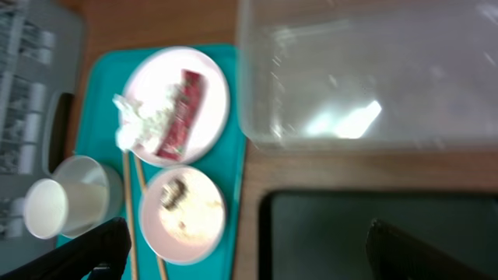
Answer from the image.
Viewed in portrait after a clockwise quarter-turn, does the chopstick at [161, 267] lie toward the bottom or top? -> top
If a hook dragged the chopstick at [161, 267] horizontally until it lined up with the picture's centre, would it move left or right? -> right
